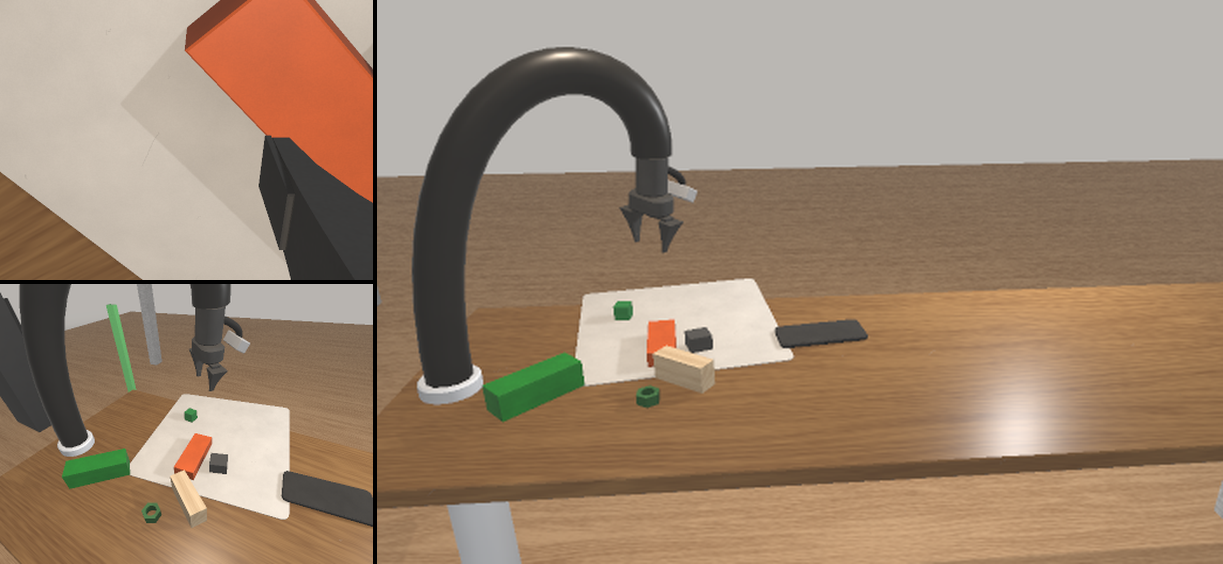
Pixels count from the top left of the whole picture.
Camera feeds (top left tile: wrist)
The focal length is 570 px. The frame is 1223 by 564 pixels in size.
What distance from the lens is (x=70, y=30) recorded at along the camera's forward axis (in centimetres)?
24.9

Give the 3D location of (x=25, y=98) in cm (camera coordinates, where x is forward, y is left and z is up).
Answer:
(26.9, 7.7, 2.0)

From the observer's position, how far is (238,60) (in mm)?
226

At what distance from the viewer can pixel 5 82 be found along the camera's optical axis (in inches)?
10.44

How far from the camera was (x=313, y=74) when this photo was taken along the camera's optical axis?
8.96 inches

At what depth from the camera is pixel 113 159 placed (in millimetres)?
287

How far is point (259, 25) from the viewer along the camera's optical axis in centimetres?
21.7

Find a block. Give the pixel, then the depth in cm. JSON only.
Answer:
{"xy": [317, 92], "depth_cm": 23.2}

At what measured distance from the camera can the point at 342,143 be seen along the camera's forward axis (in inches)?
9.62

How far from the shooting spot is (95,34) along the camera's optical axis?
0.821 feet

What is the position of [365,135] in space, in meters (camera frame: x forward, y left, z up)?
(0.242, -0.072, 0.002)
